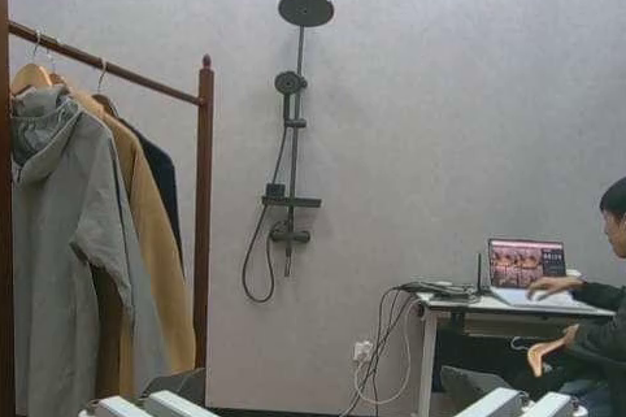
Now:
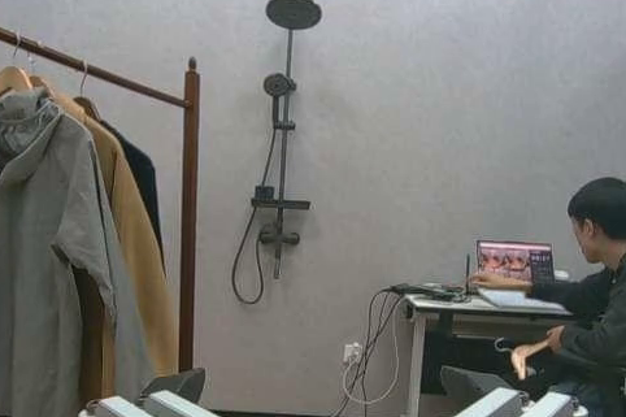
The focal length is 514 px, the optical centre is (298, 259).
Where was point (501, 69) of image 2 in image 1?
[513, 66]
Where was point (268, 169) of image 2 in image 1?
[278, 167]
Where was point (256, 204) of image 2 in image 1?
[267, 202]
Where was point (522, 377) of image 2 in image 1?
[538, 375]
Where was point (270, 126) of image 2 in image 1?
[281, 124]
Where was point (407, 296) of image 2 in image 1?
[417, 295]
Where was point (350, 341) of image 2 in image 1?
[360, 339]
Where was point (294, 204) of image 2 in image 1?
[304, 202]
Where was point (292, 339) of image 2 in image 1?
[302, 338]
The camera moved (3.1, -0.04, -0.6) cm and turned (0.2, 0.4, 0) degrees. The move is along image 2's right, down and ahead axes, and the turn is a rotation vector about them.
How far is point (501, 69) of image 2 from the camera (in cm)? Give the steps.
In image 1: (513, 66)
Lens distortion: small
Corrected for the turn = (513, 66) rotated by (-0.2, -0.4, 0) degrees = (509, 69)
Parallax in x = 509 − 501 = 8 px, too small to triangulate
Estimated depth ≈ 236.8 cm
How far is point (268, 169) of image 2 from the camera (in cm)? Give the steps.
In image 1: (278, 167)
Lens distortion: small
Corrected for the turn = (278, 167) rotated by (-0.2, -0.4, 0) degrees = (274, 169)
Parallax in x = 274 − 268 = 6 px, too small to triangulate
Estimated depth ≈ 242.1 cm
